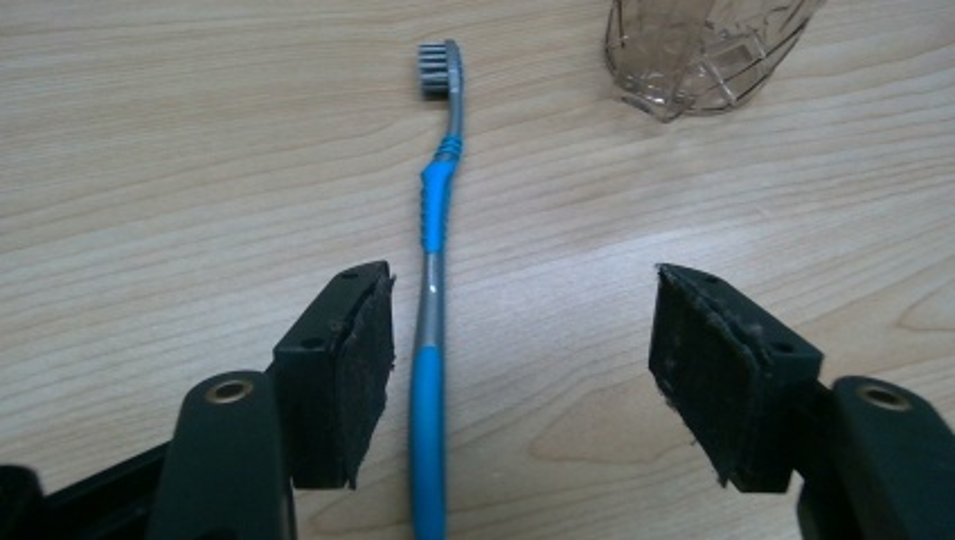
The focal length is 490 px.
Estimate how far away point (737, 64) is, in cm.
17.8
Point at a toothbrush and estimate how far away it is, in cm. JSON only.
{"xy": [440, 55], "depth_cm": 19.4}
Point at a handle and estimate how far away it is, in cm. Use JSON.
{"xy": [429, 363], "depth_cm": 13.1}
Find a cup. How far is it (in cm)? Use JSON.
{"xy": [694, 50], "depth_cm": 17.2}
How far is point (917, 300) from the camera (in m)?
0.16
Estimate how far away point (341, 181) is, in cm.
17.5
